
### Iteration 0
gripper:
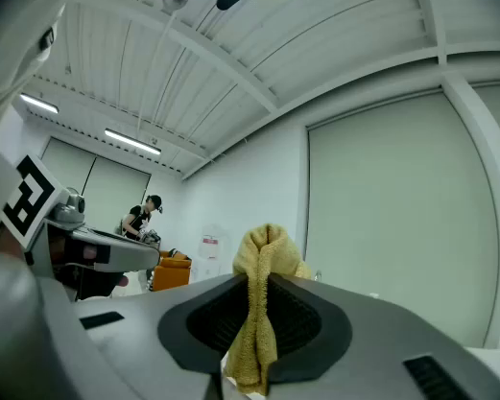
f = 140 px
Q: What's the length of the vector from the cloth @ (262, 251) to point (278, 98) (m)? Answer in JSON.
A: {"answer_m": 2.05}

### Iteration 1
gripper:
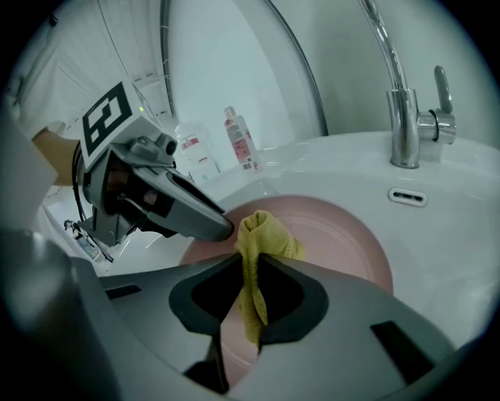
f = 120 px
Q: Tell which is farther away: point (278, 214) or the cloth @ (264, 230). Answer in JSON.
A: {"answer": "point (278, 214)"}

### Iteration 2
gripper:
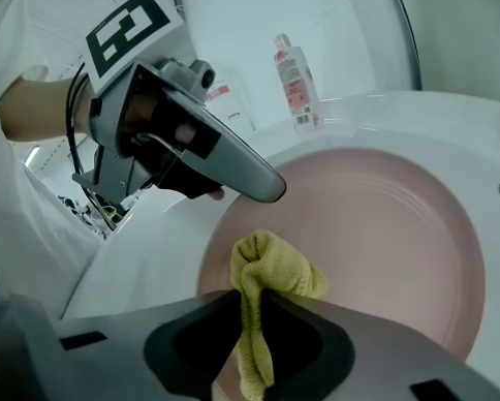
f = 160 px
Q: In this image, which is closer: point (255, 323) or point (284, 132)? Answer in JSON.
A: {"answer": "point (255, 323)"}
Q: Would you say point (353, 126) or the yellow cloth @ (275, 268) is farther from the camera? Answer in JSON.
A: {"answer": "point (353, 126)"}
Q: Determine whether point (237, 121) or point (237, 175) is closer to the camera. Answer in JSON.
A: {"answer": "point (237, 175)"}
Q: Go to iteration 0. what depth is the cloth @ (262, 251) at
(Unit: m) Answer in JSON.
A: {"answer_m": 0.11}
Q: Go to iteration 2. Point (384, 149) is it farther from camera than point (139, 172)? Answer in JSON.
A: {"answer": true}
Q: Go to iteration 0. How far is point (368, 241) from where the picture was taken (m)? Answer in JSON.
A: {"answer_m": 0.86}
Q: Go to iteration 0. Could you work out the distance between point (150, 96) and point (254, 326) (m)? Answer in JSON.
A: {"answer_m": 2.90}
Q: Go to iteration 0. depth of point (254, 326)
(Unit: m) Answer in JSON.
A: {"answer_m": 0.09}
